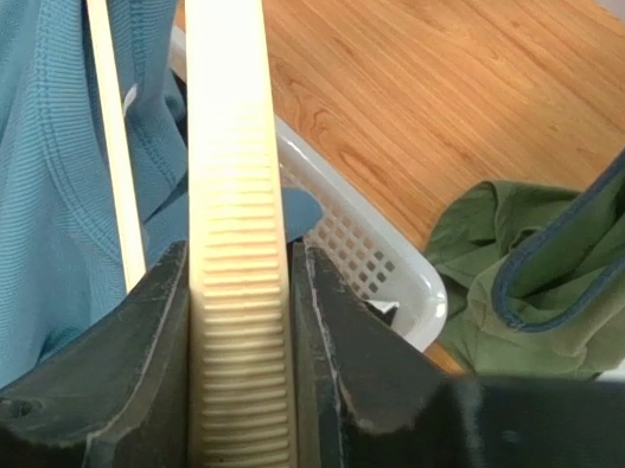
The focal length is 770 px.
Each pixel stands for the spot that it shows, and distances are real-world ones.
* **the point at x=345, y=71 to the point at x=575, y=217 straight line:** 0.332 meters
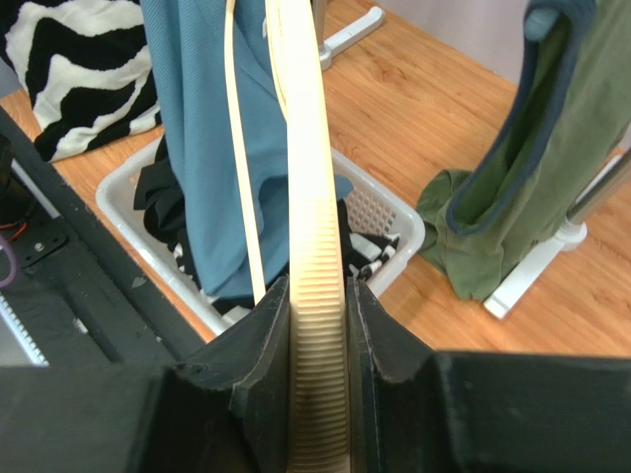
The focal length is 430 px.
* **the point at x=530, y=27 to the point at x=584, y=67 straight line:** 0.084 meters
